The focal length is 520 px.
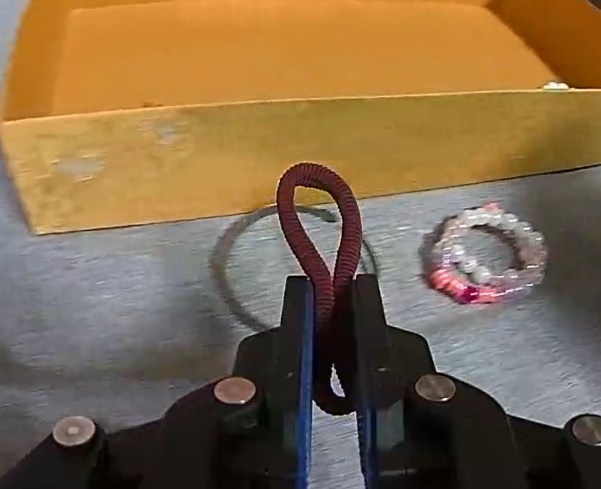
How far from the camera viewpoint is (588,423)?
65 mm

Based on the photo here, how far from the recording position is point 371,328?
0.094 m

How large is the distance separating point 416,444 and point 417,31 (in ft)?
1.117

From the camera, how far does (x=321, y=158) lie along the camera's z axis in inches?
8.18

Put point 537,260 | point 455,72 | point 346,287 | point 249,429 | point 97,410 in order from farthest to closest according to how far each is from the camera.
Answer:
1. point 455,72
2. point 537,260
3. point 97,410
4. point 346,287
5. point 249,429

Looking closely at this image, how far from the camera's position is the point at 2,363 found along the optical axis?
0.169 metres

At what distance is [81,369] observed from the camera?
174mm

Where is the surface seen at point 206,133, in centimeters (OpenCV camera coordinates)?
(-3.4, -4.0, 18.1)

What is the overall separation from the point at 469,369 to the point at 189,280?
116 millimetres

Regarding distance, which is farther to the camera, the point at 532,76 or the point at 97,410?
the point at 532,76

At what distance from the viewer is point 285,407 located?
3.03 inches

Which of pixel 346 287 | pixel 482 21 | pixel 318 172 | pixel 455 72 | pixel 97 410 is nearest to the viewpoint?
pixel 346 287

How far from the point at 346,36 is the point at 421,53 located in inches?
2.12

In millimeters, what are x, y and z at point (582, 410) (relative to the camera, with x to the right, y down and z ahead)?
(115, 74, 184)

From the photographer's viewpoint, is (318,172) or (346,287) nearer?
(346,287)

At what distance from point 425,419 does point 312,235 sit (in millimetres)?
152

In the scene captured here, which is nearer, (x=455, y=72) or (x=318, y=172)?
(x=318, y=172)

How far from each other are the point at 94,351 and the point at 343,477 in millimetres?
99

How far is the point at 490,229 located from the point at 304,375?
181 mm

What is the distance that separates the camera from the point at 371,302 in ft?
0.339

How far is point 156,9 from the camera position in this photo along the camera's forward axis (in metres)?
0.319

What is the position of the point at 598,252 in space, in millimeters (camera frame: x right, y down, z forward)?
(156, 9, 239)

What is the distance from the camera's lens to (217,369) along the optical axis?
183 mm
